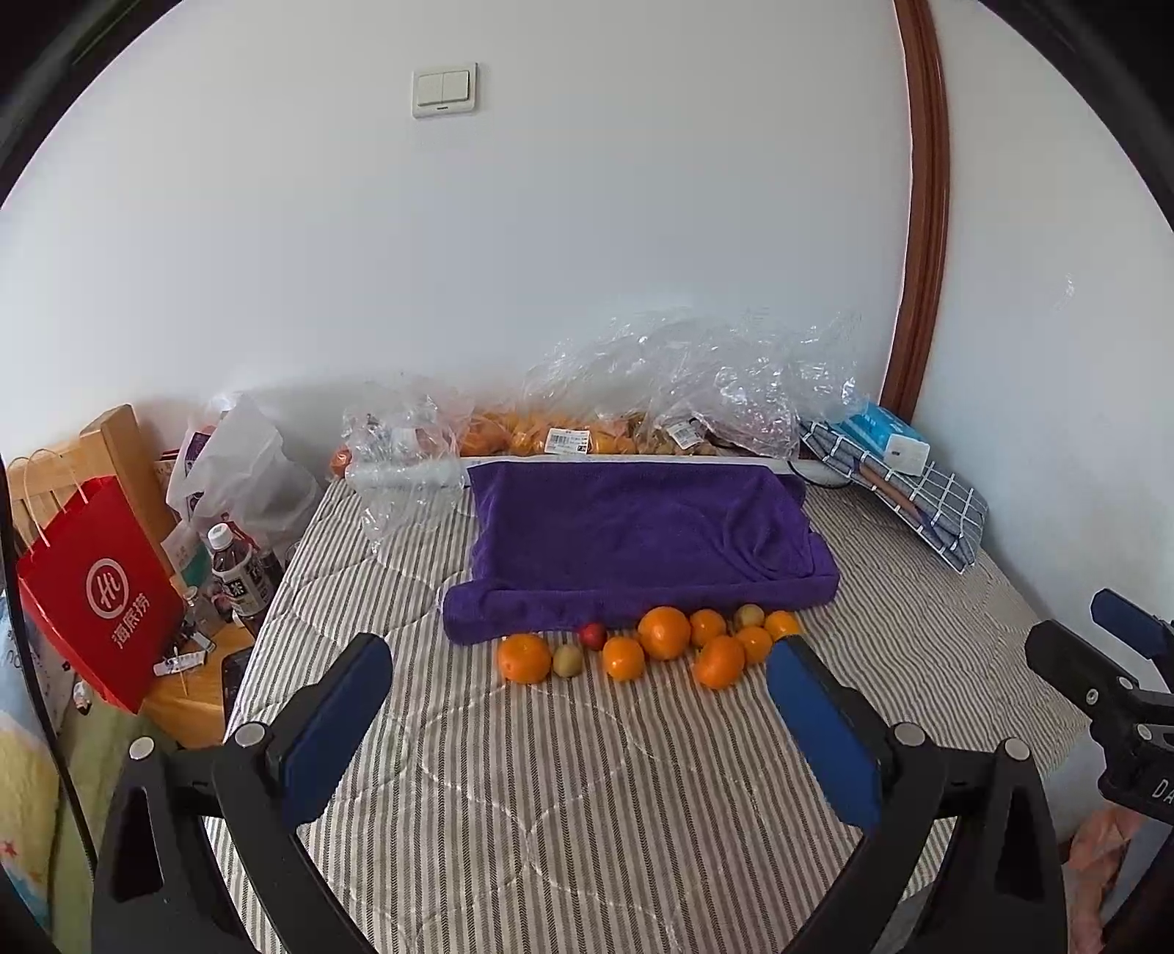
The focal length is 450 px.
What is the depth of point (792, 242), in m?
0.55
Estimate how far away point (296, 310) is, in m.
0.52
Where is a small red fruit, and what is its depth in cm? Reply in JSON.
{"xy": [593, 634], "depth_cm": 34.4}
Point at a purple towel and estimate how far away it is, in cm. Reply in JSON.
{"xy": [577, 544], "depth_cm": 44.9}
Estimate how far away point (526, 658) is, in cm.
31.5
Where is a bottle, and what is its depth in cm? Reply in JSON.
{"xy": [238, 568], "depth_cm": 40.5}
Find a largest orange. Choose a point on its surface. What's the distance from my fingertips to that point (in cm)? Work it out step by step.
Where the fingertips would meet: at (579, 625), depth: about 13.1 cm
Largest orange: at (666, 630), depth: about 32.9 cm
Ahead = object depth - fingertip depth = 32.9 - 13.1 = 19.8 cm
Right of the fingertips: about 6.6 cm
Down from the fingertips: about 5.8 cm
Distance = sqrt(ahead^2 + right^2 + down^2) = sqrt(19.8^2 + 6.6^2 + 5.8^2) = 21.7 cm
